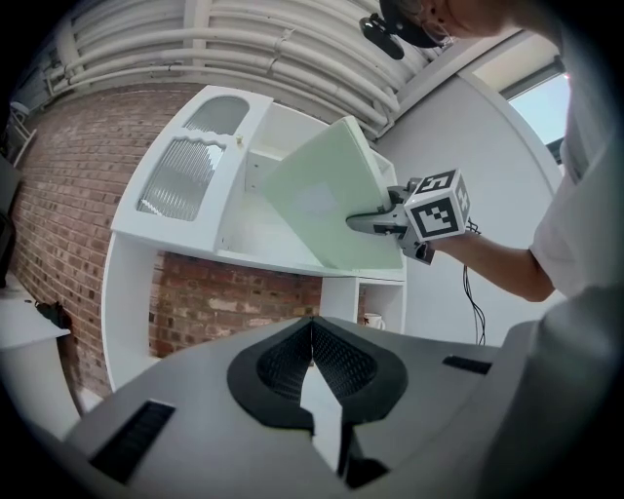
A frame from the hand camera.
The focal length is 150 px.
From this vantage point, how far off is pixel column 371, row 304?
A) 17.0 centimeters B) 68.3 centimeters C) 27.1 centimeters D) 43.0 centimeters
B
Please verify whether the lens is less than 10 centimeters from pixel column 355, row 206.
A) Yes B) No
B
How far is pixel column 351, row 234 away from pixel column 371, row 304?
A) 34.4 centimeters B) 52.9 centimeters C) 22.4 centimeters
B
